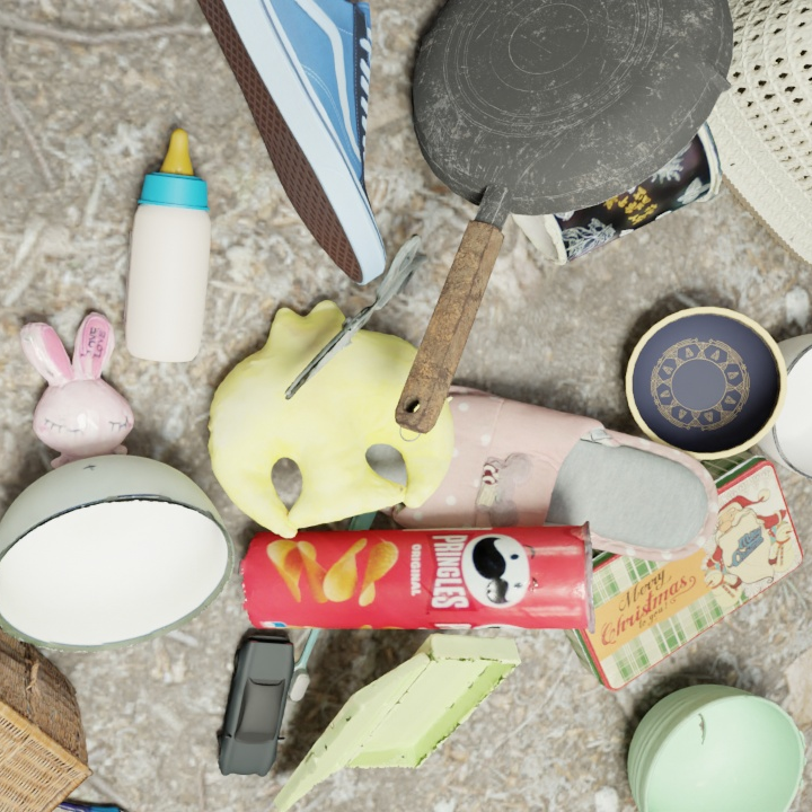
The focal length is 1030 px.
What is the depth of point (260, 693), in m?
0.746
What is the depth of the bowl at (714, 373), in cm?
78.8
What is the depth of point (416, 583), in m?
0.664
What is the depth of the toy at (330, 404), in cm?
69.8
